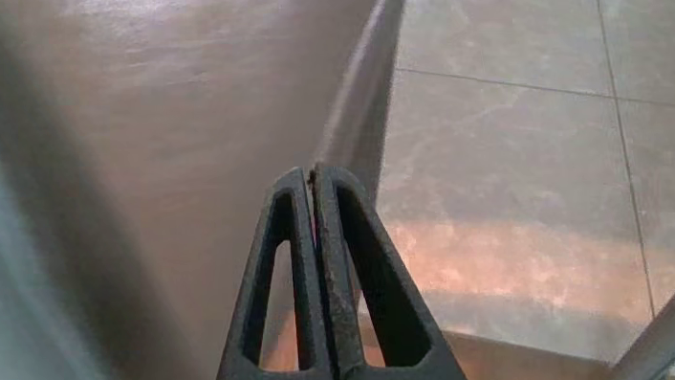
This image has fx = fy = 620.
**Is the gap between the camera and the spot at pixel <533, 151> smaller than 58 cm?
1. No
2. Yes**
1.

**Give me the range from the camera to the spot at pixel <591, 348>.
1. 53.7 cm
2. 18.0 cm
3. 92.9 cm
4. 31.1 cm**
3.

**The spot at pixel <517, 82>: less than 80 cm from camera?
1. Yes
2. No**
2.

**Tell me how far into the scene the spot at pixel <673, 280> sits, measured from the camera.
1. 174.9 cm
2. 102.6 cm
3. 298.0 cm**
2.

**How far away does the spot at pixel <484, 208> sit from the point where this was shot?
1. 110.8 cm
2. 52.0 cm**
1.

